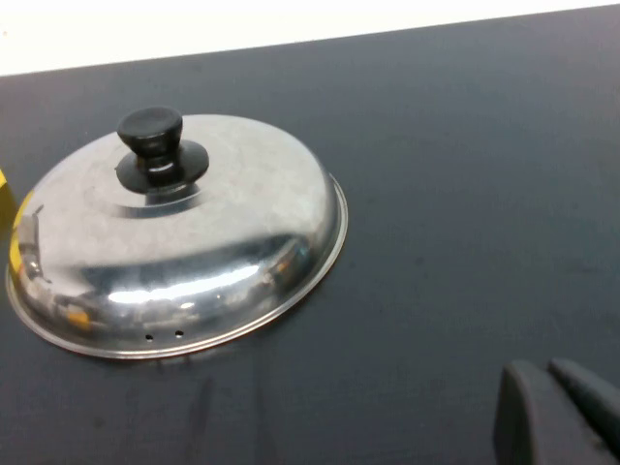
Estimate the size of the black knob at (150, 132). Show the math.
Actual size ≈ 3.2 cm
Endpoints: (117, 132), (180, 132)
Size in the image = 180 - 117 = 63 px
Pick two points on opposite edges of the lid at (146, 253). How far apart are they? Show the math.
Actual size ≈ 18.4 cm
Endpoints: (34, 330), (304, 146)
Size in the image = sqrt((304 - 34)^2 + (330 - 146)^2) = 327 px
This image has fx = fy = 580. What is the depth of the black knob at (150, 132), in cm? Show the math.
Distance = focal length * actual size / size in the image = 580 * 3.2 / 63 = 29.5 cm
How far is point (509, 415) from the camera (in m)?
0.108
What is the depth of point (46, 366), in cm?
27.4
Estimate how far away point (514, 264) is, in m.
0.299
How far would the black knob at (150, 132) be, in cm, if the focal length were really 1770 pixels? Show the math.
Distance = focal length * actual size / size in the image = 1770 * 3.2 / 63 = 89.9 cm
